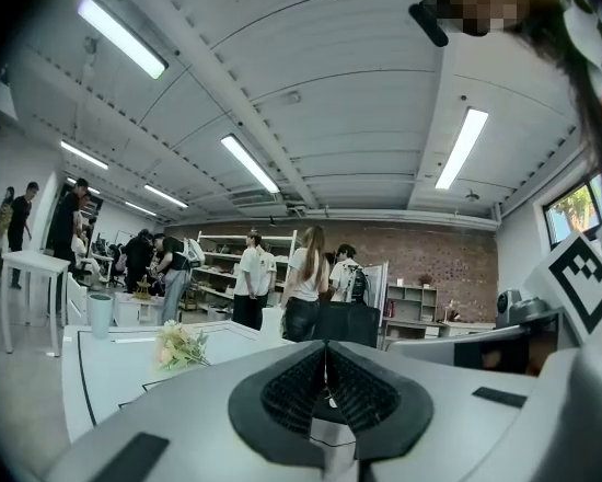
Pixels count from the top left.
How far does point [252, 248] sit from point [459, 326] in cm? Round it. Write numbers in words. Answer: Three hundred nineteen centimetres.
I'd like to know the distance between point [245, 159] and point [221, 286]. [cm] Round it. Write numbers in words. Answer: Two hundred ninety-eight centimetres.
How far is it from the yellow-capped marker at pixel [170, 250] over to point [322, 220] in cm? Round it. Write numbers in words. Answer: Yellow-capped marker not visible.
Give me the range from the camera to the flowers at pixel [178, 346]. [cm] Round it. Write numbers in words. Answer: Thirty-four centimetres.
